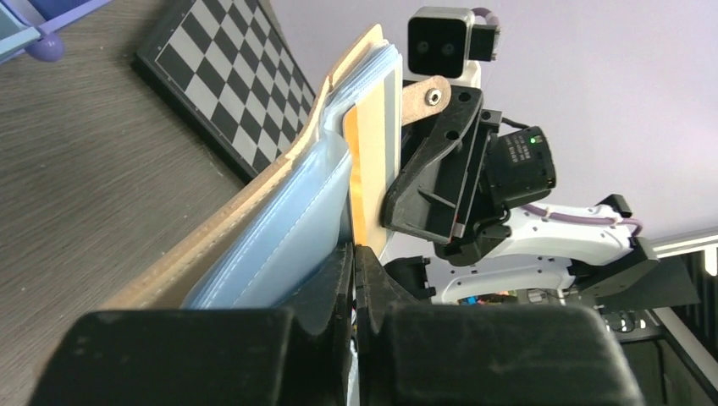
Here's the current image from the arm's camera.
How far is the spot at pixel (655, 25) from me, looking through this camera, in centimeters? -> 62.6 centimeters
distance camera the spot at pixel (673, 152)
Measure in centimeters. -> 71.2 centimeters
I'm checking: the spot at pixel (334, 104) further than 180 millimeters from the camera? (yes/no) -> no
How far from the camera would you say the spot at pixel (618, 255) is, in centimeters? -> 43.1 centimeters
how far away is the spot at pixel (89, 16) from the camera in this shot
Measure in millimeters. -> 295 millimeters
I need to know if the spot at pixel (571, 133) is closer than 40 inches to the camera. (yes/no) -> yes
